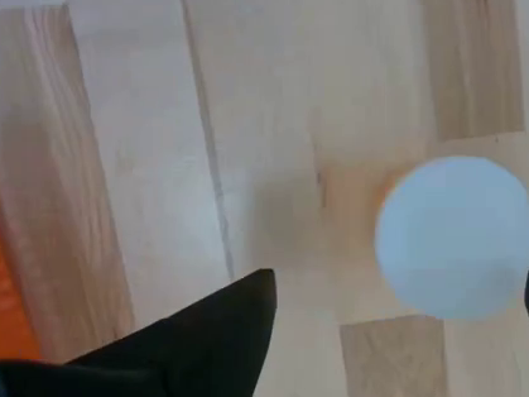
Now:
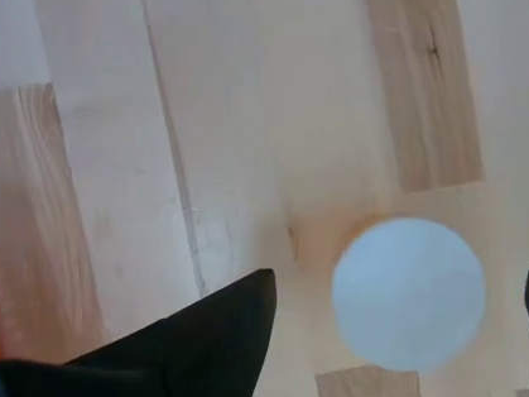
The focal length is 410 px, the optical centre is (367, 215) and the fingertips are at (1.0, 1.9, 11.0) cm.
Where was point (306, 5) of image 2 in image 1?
out of view
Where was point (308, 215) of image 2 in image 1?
[338, 160]
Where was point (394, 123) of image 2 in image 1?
[433, 65]
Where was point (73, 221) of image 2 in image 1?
[91, 155]
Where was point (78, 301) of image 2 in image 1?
[97, 240]
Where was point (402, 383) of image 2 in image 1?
[426, 335]
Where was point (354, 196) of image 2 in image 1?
[387, 143]
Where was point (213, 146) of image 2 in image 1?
[240, 82]
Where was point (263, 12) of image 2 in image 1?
out of view
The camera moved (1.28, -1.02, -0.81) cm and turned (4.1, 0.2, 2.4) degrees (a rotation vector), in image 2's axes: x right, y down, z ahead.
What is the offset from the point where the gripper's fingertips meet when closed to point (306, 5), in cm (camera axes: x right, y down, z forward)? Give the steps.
Same point in image 1: out of view, so can't triangulate
Depth ≈ 17.5 cm
Right of the camera = (x - centre x) × depth / focal length = (306 - 367) × 17.5 / 410 = -2.6 cm
Down from the camera = (y - centre y) × depth / focal length = (5 - 215) × 17.5 / 410 = -9.0 cm
Offset = (right, down, depth) - fingertips = (-2.6, -9.0, 17.5) - (1.0, 1.9, 11.0) = (-3.6, -10.9, 6.5) cm
Between the fingers? no
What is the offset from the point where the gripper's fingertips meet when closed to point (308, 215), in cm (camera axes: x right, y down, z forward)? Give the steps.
Same point in image 1: (338, 160)
Lens distortion: small
With the camera's turn undone = (338, 160) rotated by (-4.1, -0.2, -2.4) degrees = (335, 191)
Parallax in x = 335 - 308 = 27 px
Pixels from centre = 335 - 367 = -32 px
Depth = (focal length × move right - pixels from centre × move ahead) / parallax = (410 × 1.28 - (-32) × (-0.81)) / 27 = (524.8 - 25.92) / 27 = 498.88 / 27 = 18.5 cm
Right of the camera = (x - centre x) × depth / focal length = (308 - 367) × 18.5 / 410 = -2.7 cm
Down from the camera = (y - centre y) × depth / focal length = (215 - 215) × 18.5 / 410 = 0.0 cm
Offset = (right, down, depth) - fingertips = (-2.7, 0.0, 18.5) - (1.0, 1.9, 11.0) = (-3.7, -1.9, 7.5) cm
Between the fingers? no
